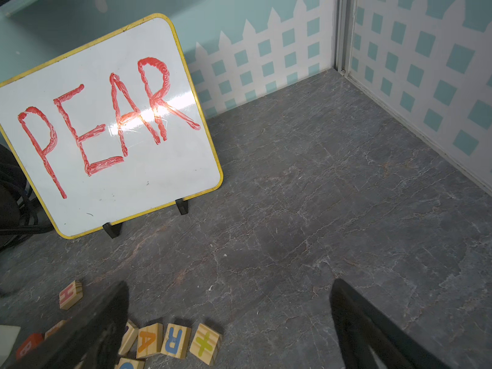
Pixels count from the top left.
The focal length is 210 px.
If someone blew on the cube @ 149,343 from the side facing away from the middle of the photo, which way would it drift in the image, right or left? right
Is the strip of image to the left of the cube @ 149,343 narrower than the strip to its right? yes
